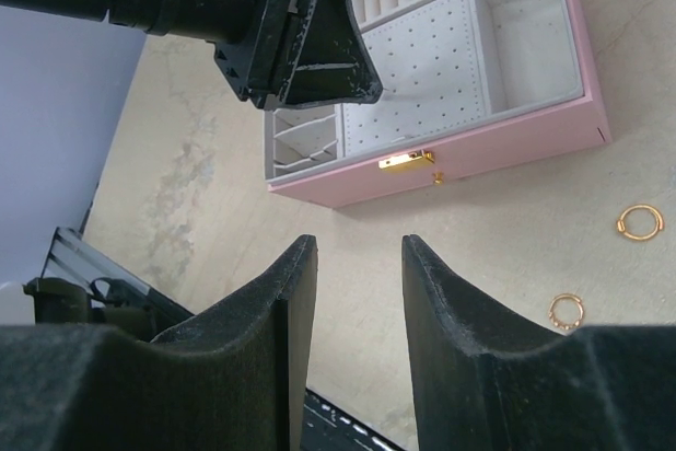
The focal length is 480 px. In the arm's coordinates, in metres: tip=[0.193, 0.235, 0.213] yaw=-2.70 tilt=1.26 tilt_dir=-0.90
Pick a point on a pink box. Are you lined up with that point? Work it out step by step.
Pink box: at (529, 116)
Spot straight below the gripper: (537, 293)
Gap right in the picture ≈ 0.026 m
Gap up in the picture ≈ 0.086 m
Picture right, in the arm's axes = (cos(yaw), sin(yaw)) = (cos(-2.70), sin(-2.70)) = (-0.904, -0.427)
Picture up, in the arm's axes = (-sin(yaw), cos(yaw)) = (0.427, -0.904)
Move = gap right * picture right + gap up * picture up = 0.026 * (-0.904, -0.427) + 0.086 * (0.427, -0.904) = (0.013, -0.089) m
Goal = tip + move = (0.193, 0.235) + (0.013, -0.089) = (0.206, 0.146) m
Distance to move = sqrt(0.013^2 + (-0.089)^2) = 0.090 m
Lined up (within 0.02 m)? 0.090 >= 0.02, so no
